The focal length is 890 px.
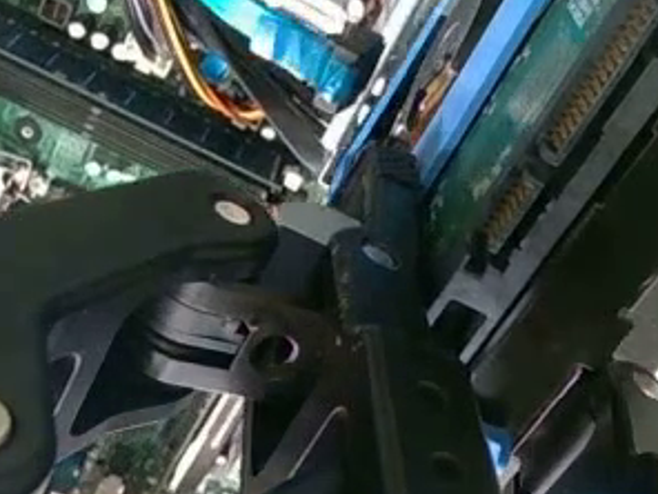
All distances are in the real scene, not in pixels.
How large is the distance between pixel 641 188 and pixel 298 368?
0.167 feet

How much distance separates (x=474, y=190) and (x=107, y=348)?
0.192ft

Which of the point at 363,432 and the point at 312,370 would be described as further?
the point at 312,370

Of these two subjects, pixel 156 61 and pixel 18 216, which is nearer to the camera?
pixel 18 216

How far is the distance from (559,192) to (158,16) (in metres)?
0.210

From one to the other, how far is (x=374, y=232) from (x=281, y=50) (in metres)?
0.063

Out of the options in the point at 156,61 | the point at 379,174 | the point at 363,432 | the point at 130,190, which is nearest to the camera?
the point at 363,432

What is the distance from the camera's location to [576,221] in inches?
4.66

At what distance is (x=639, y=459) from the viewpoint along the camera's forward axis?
3.93 inches

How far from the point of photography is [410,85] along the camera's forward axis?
0.185 metres

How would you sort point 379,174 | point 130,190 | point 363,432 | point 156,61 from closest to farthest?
point 363,432 → point 130,190 → point 379,174 → point 156,61

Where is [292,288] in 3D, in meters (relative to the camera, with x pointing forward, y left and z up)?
(0.117, 0.005, -0.005)

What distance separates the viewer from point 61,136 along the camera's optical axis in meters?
0.383

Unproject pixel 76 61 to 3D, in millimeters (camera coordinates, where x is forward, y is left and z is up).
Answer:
(350, 96, 71)

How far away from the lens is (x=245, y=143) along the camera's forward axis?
0.360m

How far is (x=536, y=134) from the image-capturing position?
0.384ft

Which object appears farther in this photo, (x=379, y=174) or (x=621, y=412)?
(x=379, y=174)

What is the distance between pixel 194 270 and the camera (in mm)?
102

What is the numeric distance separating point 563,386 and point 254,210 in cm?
5.1

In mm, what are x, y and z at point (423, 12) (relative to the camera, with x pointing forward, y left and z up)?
(209, -22, 55)

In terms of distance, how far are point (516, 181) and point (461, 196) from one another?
15 mm

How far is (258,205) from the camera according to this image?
116 mm

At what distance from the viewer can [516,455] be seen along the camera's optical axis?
0.126m
